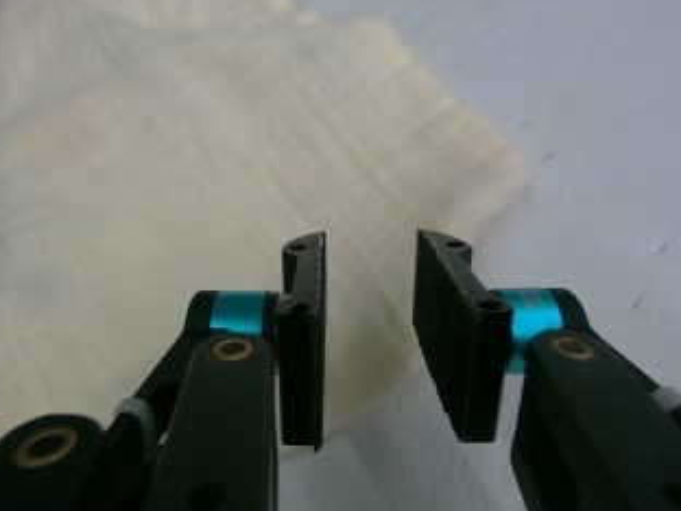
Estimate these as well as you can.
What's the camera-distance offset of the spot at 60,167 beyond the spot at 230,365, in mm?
115

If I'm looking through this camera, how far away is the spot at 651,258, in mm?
134

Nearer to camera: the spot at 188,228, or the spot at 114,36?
spot at 188,228

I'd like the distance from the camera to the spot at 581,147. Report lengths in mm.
154

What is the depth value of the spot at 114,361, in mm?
139

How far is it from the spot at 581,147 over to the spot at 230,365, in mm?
137

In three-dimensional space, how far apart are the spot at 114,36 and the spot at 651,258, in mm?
230

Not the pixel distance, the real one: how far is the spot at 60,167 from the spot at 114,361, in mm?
88

